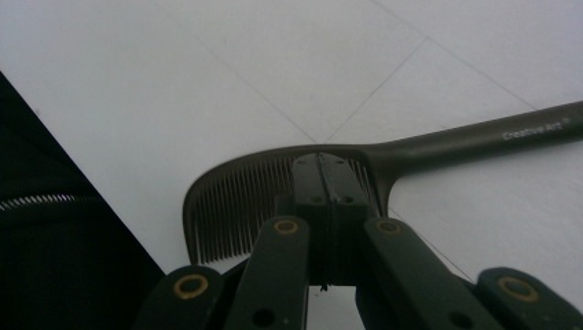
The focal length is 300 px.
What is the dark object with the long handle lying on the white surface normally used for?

Combing hair

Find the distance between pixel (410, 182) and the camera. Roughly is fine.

16cm

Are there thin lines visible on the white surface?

Yes, several thin lines are visible on the white surface.

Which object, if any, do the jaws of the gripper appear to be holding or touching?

A dark comb

